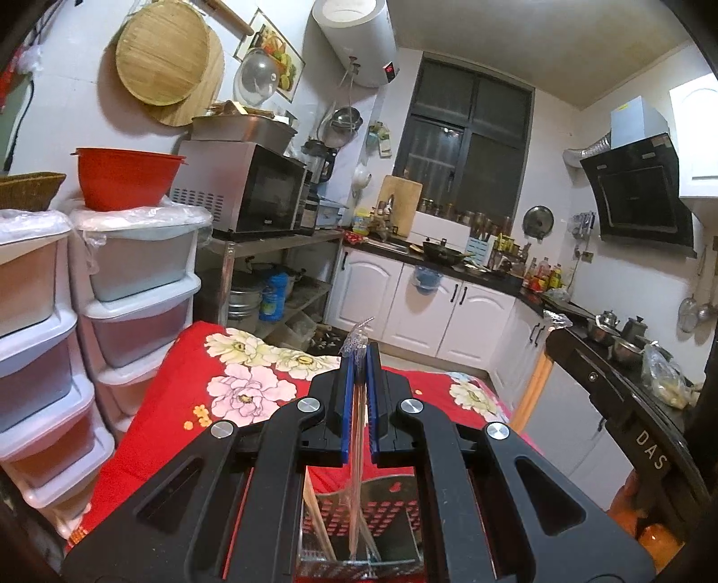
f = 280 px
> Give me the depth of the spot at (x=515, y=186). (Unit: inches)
79.1
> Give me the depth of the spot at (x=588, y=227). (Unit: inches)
60.5
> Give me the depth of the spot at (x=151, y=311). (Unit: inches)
17.6
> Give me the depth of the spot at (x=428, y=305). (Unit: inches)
69.3
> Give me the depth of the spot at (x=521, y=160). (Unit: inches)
77.0
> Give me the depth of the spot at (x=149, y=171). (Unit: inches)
15.3
